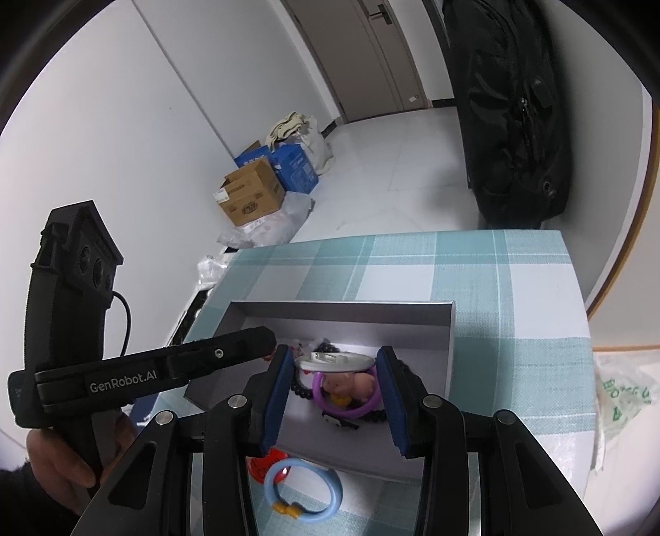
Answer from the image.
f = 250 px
- Estimate the distance between the camera and the red disc at <264, 466>. Roughly is fine.
- About 16 cm.
- Distance, the black bag at <512, 111> to the red disc at <264, 466>? Roughly is fine.
- About 45 cm.
- Which of the two, the grey open box at <347, 307> or point <405, 427>, is further from the camera?
- The grey open box at <347, 307>.
- Estimate the distance between the camera and the black bag at <512, 111>. Roughly is fine.
- About 20 cm.
- Has point <390, 263> got more than 40 cm of space between it and the camera?
- No.
- Please report the distance between the lens and point <383, 161>. Roughly is fine.
- About 132 cm.
- Camera-to-point <203, 142> range? Roughly is fine.
- About 100 cm.
